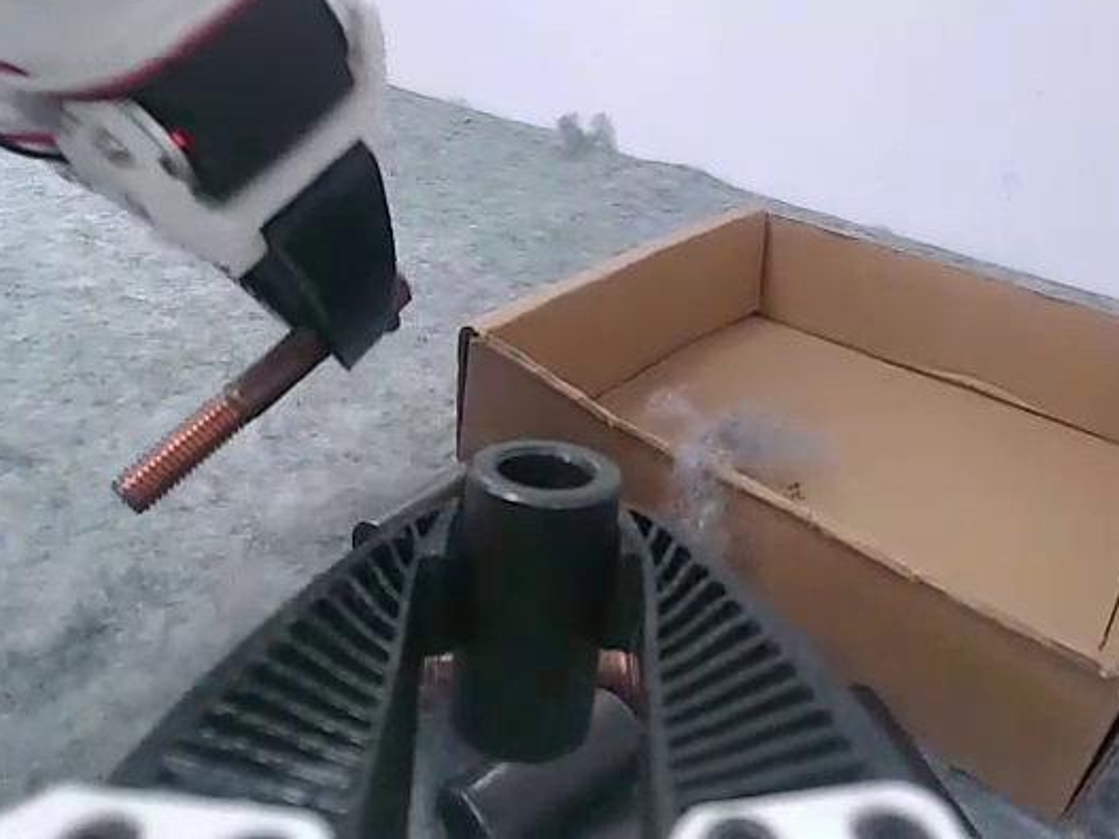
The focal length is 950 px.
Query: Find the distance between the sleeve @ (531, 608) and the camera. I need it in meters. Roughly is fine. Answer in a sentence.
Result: From the viewpoint of this photo, the sleeve @ (531, 608) is 0.11 m away.
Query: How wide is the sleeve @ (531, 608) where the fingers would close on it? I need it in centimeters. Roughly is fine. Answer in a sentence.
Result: Side to side, the width of the sleeve @ (531, 608) is about 2 cm.
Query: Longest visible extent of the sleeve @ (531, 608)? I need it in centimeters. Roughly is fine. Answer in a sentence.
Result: End to end, the sleeve @ (531, 608) spans about 4 cm.
